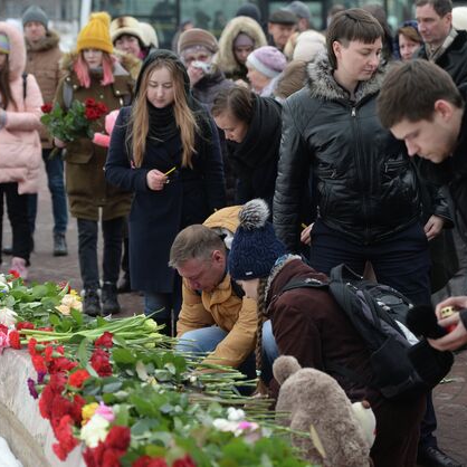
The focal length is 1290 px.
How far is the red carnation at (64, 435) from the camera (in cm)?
400.8
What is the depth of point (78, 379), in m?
4.266
